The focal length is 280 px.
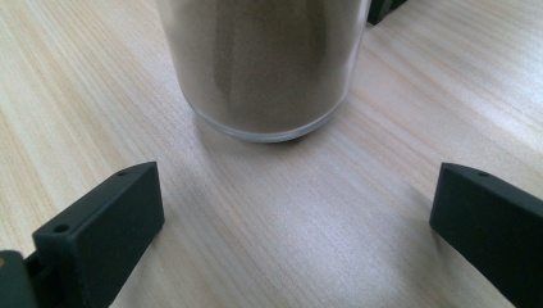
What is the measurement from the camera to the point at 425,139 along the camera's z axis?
150mm

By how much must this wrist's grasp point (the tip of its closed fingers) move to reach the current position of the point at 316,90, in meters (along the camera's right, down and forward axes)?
(0.011, -0.035, 0.011)

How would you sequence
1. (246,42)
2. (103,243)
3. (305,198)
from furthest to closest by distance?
(305,198) → (246,42) → (103,243)

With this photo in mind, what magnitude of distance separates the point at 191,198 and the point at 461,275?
0.414ft

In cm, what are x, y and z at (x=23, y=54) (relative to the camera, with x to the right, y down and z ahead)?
(-15.7, -6.3, 17.5)

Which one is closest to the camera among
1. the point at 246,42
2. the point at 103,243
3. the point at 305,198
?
the point at 103,243

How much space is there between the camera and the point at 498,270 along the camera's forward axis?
74 millimetres

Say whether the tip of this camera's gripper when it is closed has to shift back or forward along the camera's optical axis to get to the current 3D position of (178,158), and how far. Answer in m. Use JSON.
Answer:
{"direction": "forward", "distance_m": 0.033}

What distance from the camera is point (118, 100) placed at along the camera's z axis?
162 mm

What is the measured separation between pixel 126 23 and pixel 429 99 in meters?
0.20

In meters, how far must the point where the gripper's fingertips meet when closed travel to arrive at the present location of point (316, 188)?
0.03

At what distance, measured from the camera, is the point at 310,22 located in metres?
0.09

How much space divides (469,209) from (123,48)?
0.664ft

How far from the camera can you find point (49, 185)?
5.46 inches

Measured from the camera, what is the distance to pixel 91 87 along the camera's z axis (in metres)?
0.17

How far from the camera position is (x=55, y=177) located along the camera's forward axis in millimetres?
141

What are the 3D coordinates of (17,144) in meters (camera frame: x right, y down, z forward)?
(-0.136, -0.005, 0.148)

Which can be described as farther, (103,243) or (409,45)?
(409,45)

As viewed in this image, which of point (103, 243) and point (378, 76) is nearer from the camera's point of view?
point (103, 243)

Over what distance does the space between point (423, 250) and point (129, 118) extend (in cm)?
16.4

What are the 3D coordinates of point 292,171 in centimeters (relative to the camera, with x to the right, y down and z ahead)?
(1.1, 0.9, 14.2)

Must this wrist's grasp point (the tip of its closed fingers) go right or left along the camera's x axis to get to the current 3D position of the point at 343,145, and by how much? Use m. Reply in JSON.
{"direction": "right", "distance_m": 0.030}

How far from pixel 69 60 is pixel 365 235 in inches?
7.92

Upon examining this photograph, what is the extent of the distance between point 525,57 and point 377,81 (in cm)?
10.0

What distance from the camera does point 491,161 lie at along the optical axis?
14.4 cm

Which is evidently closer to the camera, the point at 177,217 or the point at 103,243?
the point at 103,243

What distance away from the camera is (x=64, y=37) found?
0.18 meters
